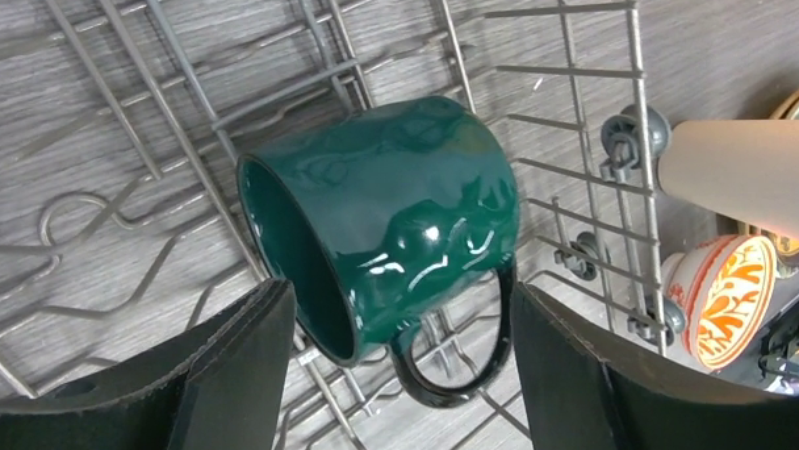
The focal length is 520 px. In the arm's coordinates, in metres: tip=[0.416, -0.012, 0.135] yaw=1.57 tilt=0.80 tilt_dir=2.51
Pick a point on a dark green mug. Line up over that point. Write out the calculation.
Dark green mug: pixel (383, 211)
Spot straight below the gripper: (369, 271)
Gap right in the picture ≈ 0.008 m
Gap up in the picture ≈ 0.017 m
Picture right, in the arm's axes = (cos(yaw), sin(yaw)) = (cos(1.57), sin(1.57)) = (0.001, 1.000)
Picture up, in the arm's axes = (-sin(yaw), cos(yaw)) = (-1.000, 0.001)
Move = gap right * picture right + gap up * picture up = 0.008 * (0.001, 1.000) + 0.017 * (-1.000, 0.001) = (-0.017, 0.008) m
Goal = tip + move = (0.416, -0.012) + (-0.017, 0.008) = (0.399, -0.004) m
Distance to move = sqrt((-0.017)^2 + 0.008^2) = 0.019 m
Lined up to begin with (within 0.02 m)? 0.019 < 0.02, so yes
